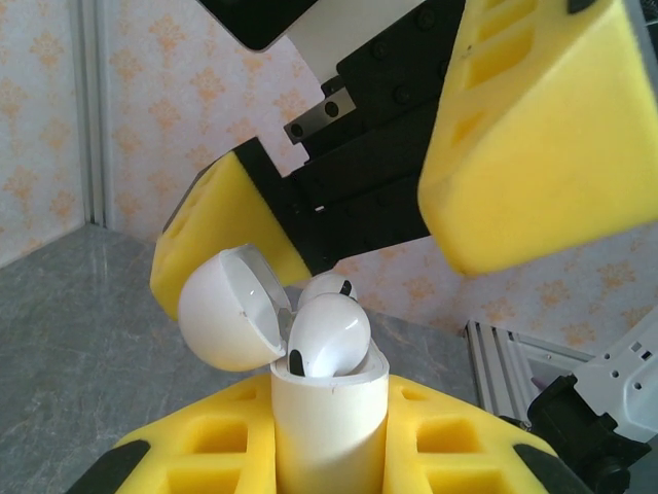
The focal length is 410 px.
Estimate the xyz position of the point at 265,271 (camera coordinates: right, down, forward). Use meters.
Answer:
(-0.011, 0.005, 0.079)

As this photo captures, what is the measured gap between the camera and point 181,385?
1.548 ft

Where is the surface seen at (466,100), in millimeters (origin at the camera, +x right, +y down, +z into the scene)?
(22, -23, 62)

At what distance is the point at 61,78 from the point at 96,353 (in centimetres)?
43.5

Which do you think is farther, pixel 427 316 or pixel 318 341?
pixel 427 316

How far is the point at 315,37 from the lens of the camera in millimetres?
143

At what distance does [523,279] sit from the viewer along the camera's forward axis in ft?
2.20

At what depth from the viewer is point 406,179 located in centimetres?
14.2

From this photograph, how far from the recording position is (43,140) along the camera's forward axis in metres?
0.62

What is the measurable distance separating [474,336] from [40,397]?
613mm

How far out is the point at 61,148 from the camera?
2.171 feet

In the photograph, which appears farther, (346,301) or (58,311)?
(58,311)

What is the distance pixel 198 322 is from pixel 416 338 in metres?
0.62

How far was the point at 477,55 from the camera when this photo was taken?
0.07m

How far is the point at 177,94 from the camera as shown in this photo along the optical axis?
655 millimetres

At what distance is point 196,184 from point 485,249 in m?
0.12

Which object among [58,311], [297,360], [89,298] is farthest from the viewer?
[89,298]

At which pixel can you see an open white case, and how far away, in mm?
(329, 427), 63 mm
